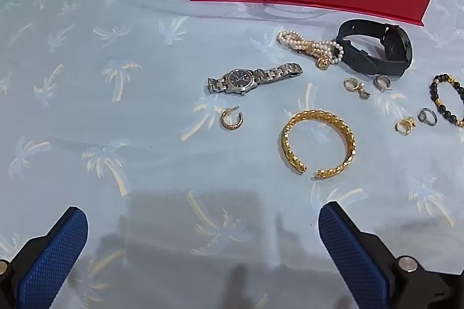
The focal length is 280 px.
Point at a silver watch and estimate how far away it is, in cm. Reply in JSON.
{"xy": [253, 79], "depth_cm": 24.5}
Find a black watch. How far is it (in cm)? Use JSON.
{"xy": [378, 47], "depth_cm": 26.5}
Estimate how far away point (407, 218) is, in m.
0.16
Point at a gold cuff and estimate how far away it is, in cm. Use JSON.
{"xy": [318, 146], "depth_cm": 20.8}
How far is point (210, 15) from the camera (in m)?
0.32
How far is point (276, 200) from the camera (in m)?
0.19
